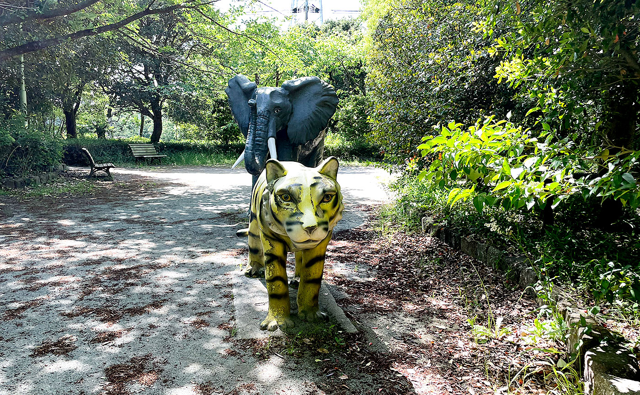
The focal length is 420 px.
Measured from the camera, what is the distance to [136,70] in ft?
74.9

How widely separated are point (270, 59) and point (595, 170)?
10.7 m

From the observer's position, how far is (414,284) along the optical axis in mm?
4660

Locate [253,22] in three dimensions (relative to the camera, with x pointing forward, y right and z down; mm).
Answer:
(11766, -1856, -4891)

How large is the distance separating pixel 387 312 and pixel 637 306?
1885mm

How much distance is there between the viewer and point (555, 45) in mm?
2664

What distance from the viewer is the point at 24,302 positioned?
4023 mm

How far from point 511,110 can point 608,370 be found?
3865mm

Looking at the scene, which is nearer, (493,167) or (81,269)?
(493,167)

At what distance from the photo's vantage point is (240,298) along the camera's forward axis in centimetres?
403

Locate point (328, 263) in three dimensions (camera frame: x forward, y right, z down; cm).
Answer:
(545, 11, 85)

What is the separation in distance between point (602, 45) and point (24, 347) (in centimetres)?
434

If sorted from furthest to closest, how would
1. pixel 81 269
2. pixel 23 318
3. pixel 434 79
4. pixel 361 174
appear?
1. pixel 361 174
2. pixel 434 79
3. pixel 81 269
4. pixel 23 318

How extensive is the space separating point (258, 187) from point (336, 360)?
64.1 inches

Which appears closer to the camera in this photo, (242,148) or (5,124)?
(5,124)

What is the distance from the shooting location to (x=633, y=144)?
131 inches

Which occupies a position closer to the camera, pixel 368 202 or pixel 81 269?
pixel 81 269

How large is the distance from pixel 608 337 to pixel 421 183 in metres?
5.19

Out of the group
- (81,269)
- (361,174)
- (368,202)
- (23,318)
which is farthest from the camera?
(361,174)

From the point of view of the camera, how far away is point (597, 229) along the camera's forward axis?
473 centimetres

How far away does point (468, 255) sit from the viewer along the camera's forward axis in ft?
17.1

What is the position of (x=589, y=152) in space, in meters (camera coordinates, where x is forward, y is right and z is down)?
(2.46, 1.57, -0.26)

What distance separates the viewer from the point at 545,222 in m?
4.87
